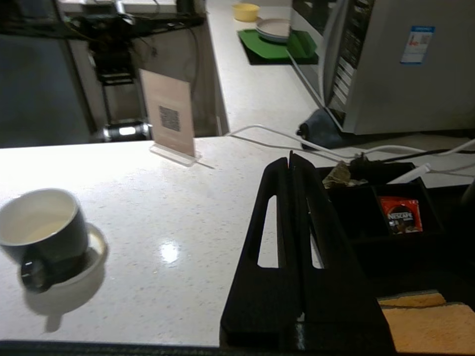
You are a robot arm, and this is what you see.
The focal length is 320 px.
**Report the longest visible dimension of the cup at (38, 228). I need it in centimeters.**
11.7 cm

**For this image, determine the depth of the cup at (38, 228). I need it in centimeters.**
36.8 cm

